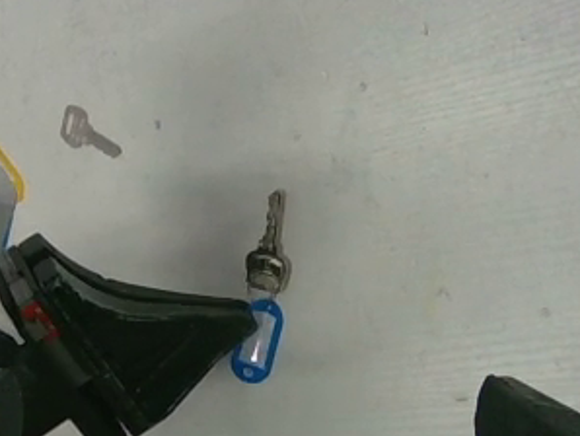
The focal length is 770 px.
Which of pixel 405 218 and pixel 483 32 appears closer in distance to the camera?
pixel 483 32

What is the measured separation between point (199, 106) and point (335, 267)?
0.116 meters

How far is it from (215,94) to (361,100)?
0.284 ft

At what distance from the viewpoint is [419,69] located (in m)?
0.344

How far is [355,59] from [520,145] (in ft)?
0.286

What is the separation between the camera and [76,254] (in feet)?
1.592

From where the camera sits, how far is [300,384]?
396 millimetres

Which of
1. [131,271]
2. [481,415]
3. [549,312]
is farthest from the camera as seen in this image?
[131,271]

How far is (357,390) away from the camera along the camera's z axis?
0.377 metres

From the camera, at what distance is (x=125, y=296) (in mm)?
365

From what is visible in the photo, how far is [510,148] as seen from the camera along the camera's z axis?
1.064 ft

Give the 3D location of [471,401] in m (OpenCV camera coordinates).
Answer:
(0.082, 0.083, 0.343)

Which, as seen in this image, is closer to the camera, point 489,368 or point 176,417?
point 489,368

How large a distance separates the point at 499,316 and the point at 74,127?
0.281m

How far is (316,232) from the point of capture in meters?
0.382

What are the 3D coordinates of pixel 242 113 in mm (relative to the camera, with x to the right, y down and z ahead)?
(-25, -53, 400)

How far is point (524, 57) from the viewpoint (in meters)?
0.318

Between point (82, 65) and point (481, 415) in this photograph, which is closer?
point (481, 415)

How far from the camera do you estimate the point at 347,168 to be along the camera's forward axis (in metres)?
0.368

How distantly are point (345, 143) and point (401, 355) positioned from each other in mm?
104

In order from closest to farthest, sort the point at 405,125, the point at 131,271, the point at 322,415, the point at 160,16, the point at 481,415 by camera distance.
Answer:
the point at 481,415, the point at 405,125, the point at 322,415, the point at 160,16, the point at 131,271

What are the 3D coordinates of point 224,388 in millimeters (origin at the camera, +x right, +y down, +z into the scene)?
(-37, 96, 425)

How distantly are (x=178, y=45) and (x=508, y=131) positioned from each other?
18.8 cm
